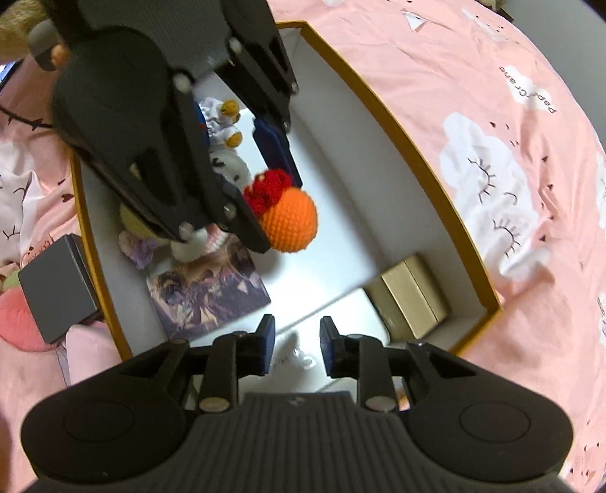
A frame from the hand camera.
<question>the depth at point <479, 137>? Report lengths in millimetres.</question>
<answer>Somewhere near 370 mm.</answer>
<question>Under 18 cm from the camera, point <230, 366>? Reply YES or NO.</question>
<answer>YES</answer>
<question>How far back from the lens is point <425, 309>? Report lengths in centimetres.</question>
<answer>Approximately 21.3 cm.</answer>
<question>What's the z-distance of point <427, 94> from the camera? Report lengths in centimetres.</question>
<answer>Point <427, 94> sits about 38.0 cm away.</answer>
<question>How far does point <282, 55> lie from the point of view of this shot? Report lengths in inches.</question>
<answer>About 4.9 in from the camera.</answer>
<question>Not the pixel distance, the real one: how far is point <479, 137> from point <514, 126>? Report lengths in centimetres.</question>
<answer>approx 15.3 cm</answer>
